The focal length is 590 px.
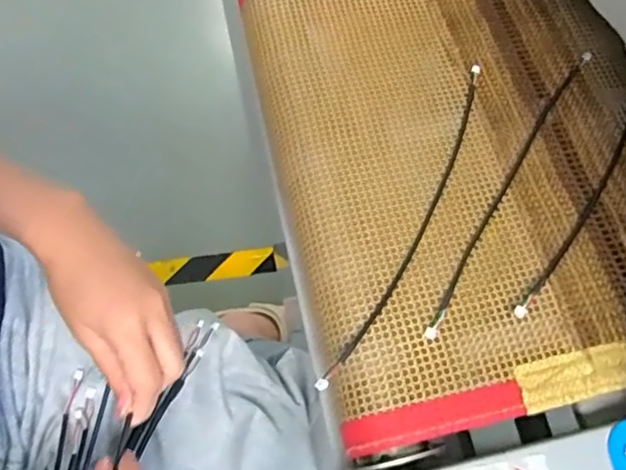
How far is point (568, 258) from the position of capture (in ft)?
1.40

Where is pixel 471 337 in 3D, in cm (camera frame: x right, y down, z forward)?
(10.4, 6.6, 40.1)

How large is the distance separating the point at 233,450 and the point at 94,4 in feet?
6.58

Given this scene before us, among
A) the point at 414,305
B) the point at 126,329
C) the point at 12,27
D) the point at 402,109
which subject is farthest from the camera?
the point at 12,27

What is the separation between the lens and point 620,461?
0.37 m

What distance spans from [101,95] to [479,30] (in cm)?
195.4

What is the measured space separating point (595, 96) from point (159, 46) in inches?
75.51

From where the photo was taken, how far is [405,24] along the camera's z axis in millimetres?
493

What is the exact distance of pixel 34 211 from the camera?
348mm

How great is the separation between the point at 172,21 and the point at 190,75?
0.21m

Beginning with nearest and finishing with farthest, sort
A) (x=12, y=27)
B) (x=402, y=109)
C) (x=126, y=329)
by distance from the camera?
1. (x=126, y=329)
2. (x=402, y=109)
3. (x=12, y=27)

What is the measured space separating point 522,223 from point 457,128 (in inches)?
3.46

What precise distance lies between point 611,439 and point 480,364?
0.274 ft

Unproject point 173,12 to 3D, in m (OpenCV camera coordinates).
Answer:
(-0.516, -0.826, 2.085)

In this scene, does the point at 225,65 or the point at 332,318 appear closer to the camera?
the point at 332,318

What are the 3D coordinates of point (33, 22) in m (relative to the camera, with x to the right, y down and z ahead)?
(-1.035, -0.785, 2.066)

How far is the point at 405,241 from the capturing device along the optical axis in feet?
1.38

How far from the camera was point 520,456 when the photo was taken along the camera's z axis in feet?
1.20

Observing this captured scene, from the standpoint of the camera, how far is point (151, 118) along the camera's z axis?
85.04 inches

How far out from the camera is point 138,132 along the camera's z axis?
2185mm

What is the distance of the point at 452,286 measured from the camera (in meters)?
0.41

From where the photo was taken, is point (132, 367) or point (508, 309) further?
point (508, 309)

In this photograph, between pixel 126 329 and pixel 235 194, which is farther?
pixel 235 194
